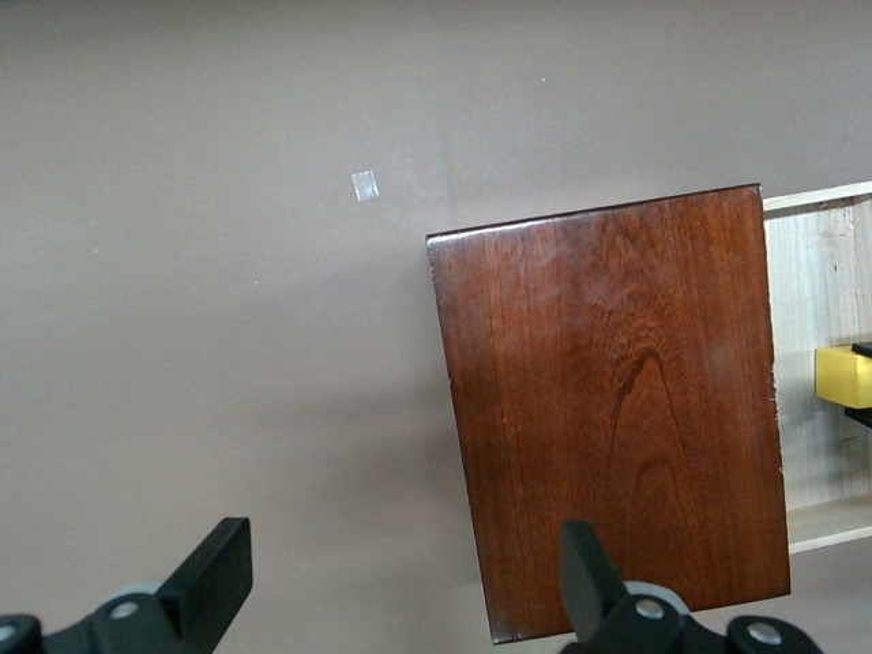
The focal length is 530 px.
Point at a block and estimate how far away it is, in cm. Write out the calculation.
Pixel: (845, 376)
Endpoints: (843, 346), (843, 403)
Span in pixels = 403 - 346 = 57 px
True span ≈ 5.3 cm
Depth = focal length · true span / span in pixels = 530 · 5.3 / 57 = 49.3 cm
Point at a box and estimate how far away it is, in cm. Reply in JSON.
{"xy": [613, 409], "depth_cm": 41.4}
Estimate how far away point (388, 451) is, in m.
0.630
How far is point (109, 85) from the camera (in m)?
0.571
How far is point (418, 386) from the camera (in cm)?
62.1
